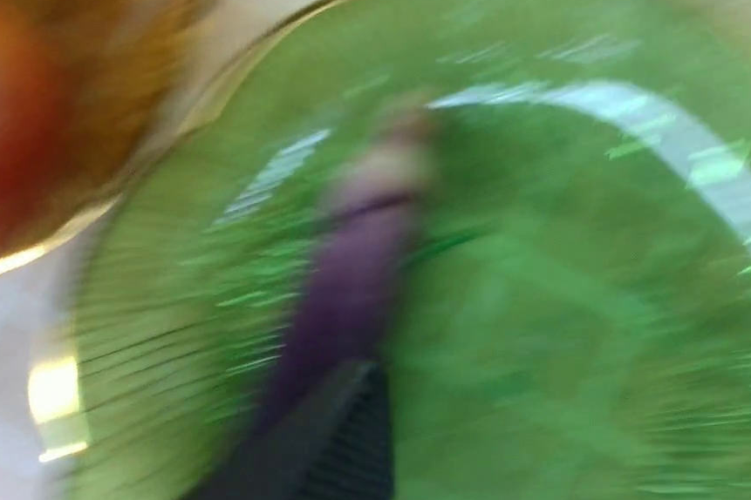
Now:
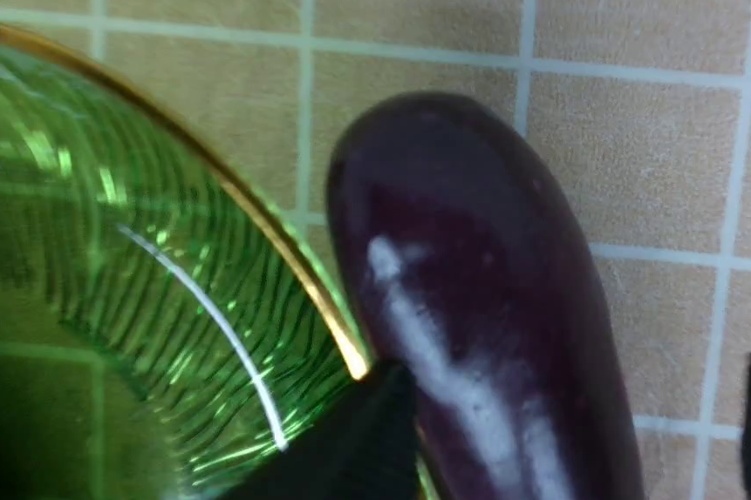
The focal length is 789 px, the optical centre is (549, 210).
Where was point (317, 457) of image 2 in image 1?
on the gripper
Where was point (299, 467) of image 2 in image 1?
on the gripper
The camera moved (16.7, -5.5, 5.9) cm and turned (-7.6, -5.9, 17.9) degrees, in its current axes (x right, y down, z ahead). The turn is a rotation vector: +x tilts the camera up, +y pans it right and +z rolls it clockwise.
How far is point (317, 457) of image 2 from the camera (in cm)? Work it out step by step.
Same point in image 1: it moves with the camera, so can't triangulate
Depth ≈ 8.8 cm
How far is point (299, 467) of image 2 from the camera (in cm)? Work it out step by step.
Same point in image 1: it moves with the camera, so can't triangulate
Depth ≈ 8.6 cm
